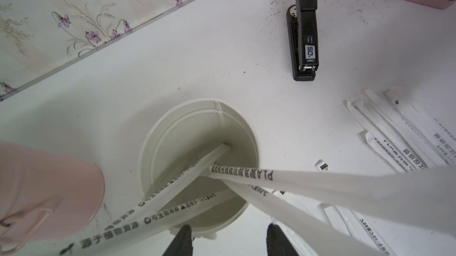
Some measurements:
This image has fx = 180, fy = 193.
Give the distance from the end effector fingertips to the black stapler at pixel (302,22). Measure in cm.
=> 28.2 centimetres
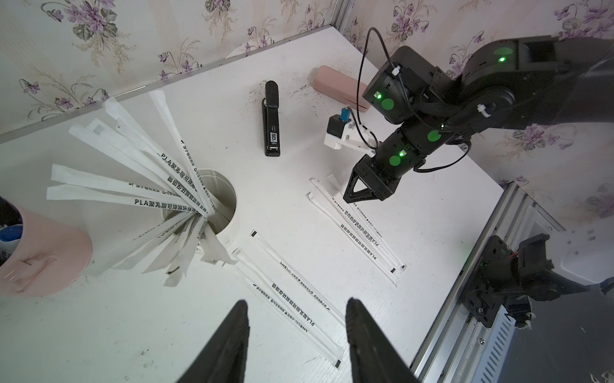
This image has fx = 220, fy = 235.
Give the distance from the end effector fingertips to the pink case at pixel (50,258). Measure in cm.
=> 34.0 centimetres
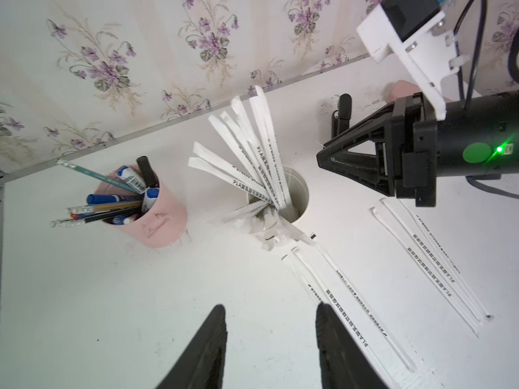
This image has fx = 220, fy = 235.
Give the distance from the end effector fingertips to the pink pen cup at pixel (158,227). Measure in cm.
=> 30.0 centimetres
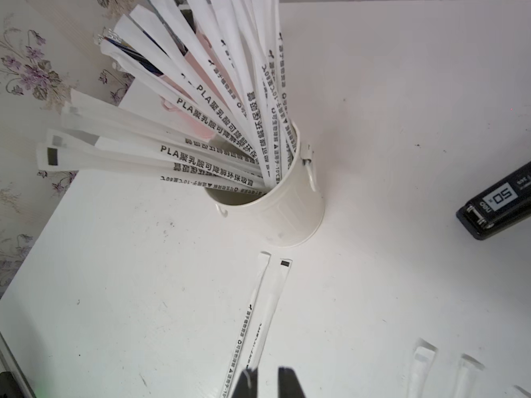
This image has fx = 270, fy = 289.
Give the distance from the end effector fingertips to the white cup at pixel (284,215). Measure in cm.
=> 16.5 centimetres
